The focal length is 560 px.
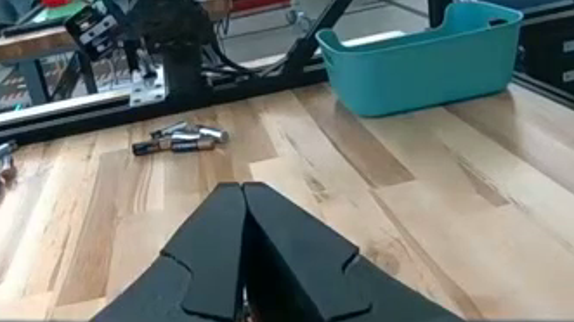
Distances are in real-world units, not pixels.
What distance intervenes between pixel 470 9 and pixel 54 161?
542 millimetres

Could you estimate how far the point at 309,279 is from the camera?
7.0cm

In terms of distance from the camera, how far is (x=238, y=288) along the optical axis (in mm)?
68

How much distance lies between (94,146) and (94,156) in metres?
0.040

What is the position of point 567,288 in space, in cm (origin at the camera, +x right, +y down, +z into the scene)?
(16.2, 7.3, 36.5)

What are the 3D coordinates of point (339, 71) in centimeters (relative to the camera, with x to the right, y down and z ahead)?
(5.5, -9.9, 63.0)

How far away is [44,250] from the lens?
47.4 centimetres

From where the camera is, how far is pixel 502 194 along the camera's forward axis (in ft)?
1.522

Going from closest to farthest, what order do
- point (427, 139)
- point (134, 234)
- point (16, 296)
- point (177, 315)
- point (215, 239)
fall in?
point (177, 315) → point (215, 239) → point (16, 296) → point (134, 234) → point (427, 139)

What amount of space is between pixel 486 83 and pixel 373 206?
24.8 centimetres

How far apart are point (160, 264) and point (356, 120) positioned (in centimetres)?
57.3

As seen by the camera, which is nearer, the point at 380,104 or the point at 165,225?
the point at 165,225

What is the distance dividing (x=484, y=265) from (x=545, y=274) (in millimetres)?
34

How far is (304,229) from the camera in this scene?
85mm

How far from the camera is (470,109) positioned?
62.0 cm

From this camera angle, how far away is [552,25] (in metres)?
0.806

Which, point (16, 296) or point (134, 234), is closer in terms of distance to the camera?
point (16, 296)

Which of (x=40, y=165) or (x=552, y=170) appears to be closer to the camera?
(x=552, y=170)

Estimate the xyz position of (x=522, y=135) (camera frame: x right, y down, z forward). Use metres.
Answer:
(0.211, -0.024, 0.550)

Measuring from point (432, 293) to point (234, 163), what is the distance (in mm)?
265

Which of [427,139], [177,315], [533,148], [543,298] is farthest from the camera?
[427,139]

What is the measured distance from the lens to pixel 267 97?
751 millimetres

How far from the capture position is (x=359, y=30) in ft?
13.031
